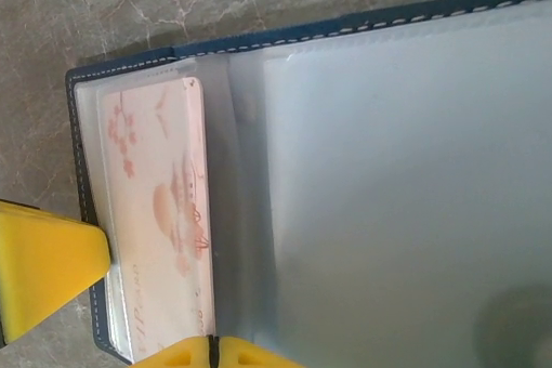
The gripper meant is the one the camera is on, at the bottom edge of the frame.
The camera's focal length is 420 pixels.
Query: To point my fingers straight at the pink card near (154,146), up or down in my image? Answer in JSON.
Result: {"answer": "up"}
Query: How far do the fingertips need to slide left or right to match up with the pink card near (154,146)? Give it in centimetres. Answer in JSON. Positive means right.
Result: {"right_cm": -1.6}
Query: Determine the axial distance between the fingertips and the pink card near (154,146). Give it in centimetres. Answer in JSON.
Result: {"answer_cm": 3.4}
